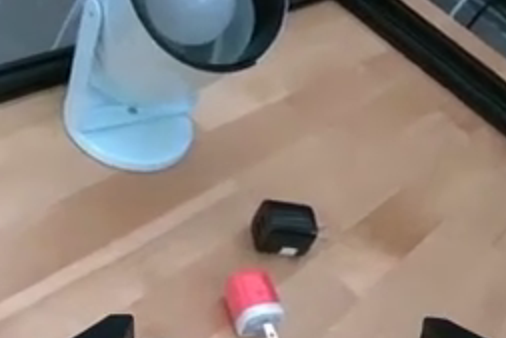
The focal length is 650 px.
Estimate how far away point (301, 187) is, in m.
0.560
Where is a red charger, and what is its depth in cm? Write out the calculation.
Pixel: (255, 307)
Edges: (230, 319), (278, 303)
Size in pixels = sqrt((278 - 230)^2 + (319 - 303)^2) = 51 px
True size: about 3.3 cm
Depth = focal length * true size / size in pixels = 650 * 3.3 / 51 = 42.1 cm
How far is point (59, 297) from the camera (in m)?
0.406
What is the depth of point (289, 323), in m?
0.460
